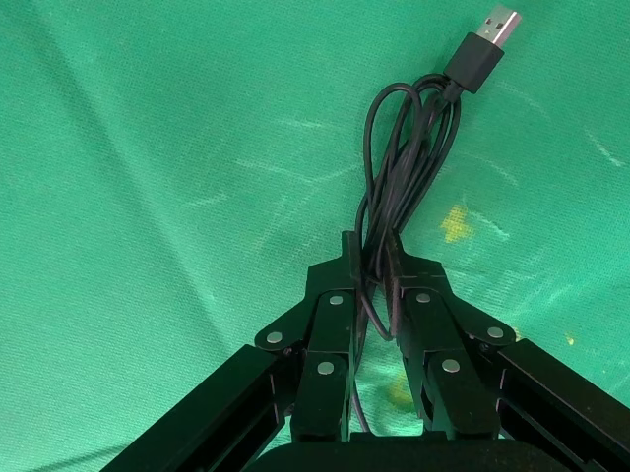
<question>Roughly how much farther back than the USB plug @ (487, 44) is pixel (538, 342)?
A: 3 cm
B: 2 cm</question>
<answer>A: 3 cm</answer>
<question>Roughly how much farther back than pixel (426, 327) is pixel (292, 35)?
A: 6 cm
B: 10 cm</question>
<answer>A: 6 cm</answer>
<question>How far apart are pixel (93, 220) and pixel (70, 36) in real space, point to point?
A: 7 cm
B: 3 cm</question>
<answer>A: 7 cm</answer>
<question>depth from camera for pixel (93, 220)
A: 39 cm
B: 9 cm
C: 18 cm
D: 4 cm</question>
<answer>C: 18 cm</answer>
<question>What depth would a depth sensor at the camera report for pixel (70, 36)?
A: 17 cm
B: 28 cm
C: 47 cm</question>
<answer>A: 17 cm</answer>
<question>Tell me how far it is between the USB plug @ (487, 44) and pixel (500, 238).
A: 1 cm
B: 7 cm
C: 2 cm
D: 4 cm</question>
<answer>B: 7 cm</answer>
